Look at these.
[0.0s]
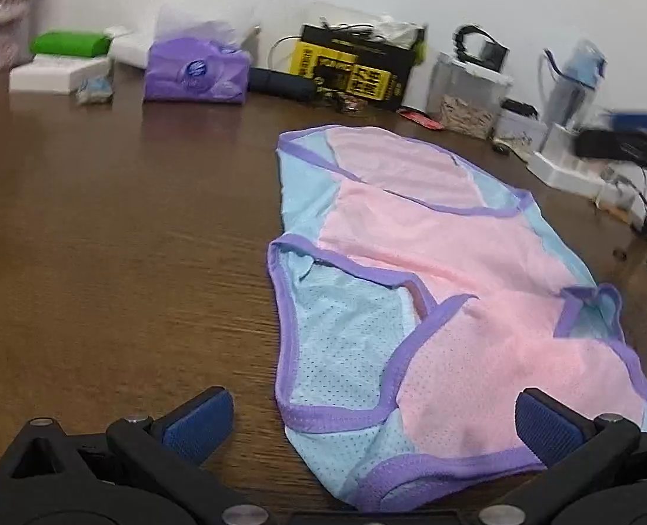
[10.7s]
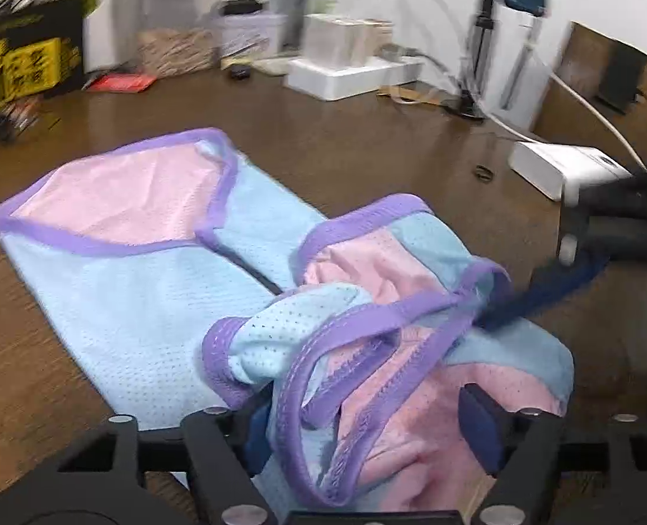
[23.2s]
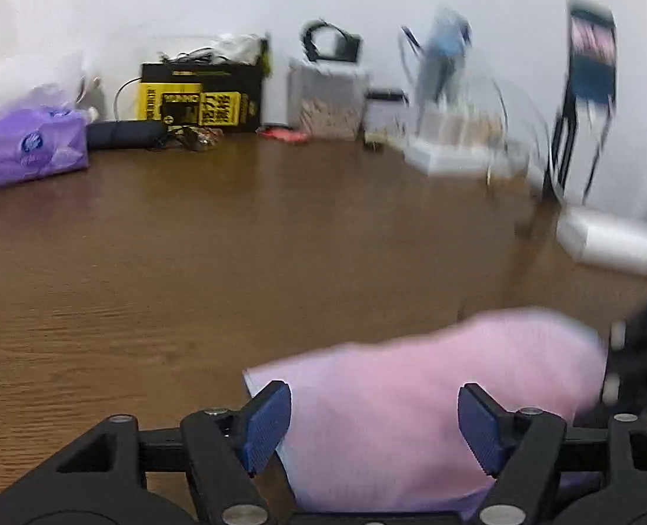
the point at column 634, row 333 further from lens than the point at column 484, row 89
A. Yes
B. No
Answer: B
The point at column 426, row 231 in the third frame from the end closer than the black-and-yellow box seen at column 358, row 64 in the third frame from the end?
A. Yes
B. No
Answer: A
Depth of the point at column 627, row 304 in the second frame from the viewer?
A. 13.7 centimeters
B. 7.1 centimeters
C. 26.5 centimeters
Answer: C
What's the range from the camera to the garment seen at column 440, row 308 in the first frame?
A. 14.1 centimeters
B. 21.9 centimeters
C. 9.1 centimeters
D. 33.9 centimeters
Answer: B
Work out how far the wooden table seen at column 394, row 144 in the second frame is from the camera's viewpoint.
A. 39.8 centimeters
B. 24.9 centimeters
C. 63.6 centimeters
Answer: A
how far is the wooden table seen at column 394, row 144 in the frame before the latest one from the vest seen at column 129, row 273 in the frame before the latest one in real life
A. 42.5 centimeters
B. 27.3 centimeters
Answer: B
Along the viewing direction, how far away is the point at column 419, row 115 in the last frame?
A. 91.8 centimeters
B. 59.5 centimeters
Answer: B
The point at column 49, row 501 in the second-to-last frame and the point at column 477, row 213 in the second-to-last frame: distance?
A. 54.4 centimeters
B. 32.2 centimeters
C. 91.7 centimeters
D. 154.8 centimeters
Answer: B
